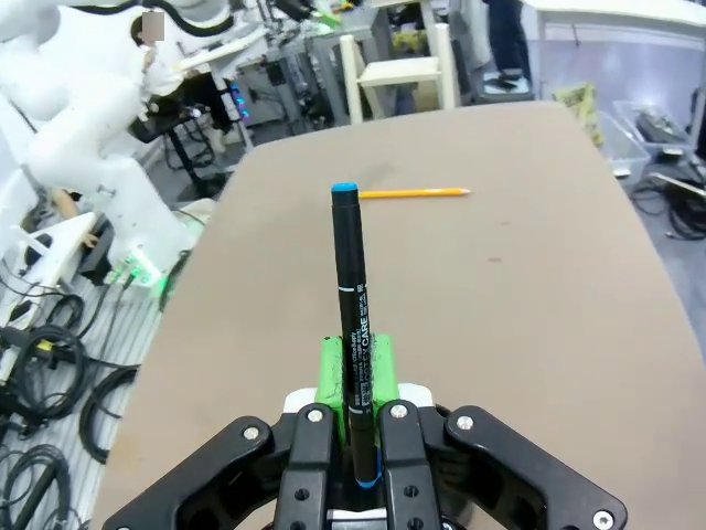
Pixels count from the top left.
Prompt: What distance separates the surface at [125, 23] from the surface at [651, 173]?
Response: ~365 cm

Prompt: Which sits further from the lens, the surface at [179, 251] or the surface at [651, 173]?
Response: The surface at [651, 173], I'd say.

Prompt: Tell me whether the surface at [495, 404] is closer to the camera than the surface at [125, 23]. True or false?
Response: True.

